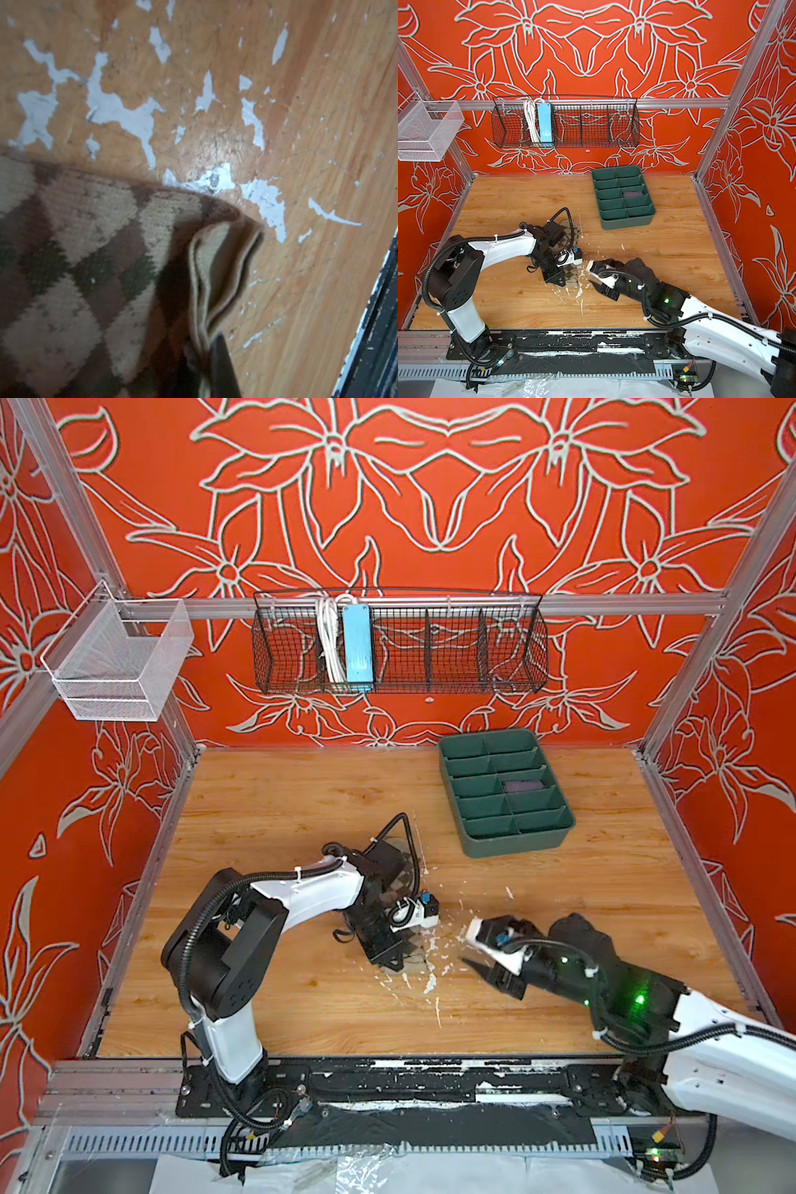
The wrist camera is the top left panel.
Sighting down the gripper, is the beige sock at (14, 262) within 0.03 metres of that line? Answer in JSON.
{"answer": false}
